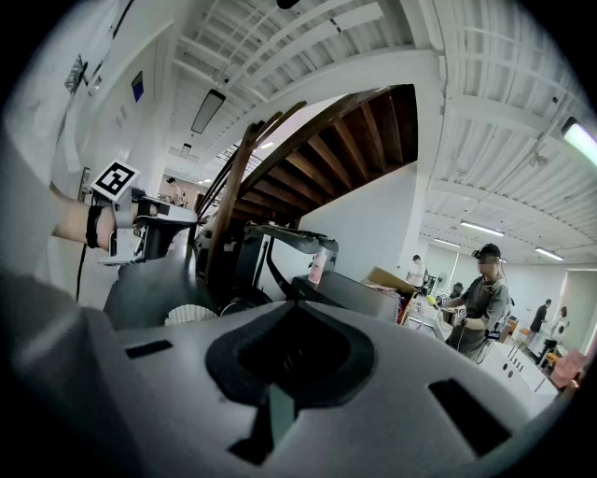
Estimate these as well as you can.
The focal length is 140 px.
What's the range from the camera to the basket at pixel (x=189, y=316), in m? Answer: 0.817 m
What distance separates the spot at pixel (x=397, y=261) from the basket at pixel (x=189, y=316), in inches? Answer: 88.9 in
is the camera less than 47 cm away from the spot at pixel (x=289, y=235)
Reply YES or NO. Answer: NO
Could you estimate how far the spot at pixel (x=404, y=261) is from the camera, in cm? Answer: 175.0 cm
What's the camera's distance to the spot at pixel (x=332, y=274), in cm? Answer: 116.7 cm
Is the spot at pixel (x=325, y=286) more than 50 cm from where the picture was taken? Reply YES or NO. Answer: YES
